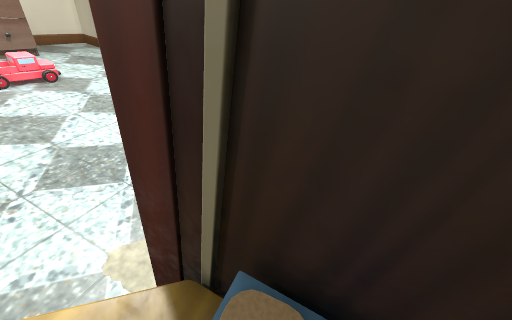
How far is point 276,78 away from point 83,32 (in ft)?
11.744

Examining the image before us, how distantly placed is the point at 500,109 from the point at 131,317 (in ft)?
1.403

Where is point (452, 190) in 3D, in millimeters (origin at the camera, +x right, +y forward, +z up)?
(131, 144, -20)

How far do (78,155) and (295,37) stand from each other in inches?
49.41

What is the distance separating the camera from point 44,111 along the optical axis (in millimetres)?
1302

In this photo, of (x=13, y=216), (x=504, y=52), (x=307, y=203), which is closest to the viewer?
(x=504, y=52)

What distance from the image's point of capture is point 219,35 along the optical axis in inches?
5.85

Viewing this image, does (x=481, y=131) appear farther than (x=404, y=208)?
No

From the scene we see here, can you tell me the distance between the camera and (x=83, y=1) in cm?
240.9

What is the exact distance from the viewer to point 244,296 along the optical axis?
0.750ft

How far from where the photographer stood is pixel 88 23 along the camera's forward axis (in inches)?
99.72

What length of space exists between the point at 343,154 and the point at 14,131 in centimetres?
161.4

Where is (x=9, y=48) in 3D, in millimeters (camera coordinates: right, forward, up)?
(-2111, 1859, 955)

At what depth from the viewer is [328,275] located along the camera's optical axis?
0.238 metres

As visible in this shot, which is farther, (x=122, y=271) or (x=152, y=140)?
(x=122, y=271)

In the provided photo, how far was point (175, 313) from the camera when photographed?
1.014ft

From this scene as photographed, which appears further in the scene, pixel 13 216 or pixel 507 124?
pixel 13 216

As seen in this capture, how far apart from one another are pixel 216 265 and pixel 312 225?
0.198 m

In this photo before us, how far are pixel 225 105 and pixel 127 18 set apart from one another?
101mm

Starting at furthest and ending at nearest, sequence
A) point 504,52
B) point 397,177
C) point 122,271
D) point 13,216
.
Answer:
point 13,216, point 122,271, point 397,177, point 504,52

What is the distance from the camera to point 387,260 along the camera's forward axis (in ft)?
0.638

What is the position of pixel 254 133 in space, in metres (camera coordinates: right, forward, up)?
(-0.001, 0.189, 0.023)

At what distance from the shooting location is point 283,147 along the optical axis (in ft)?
0.603
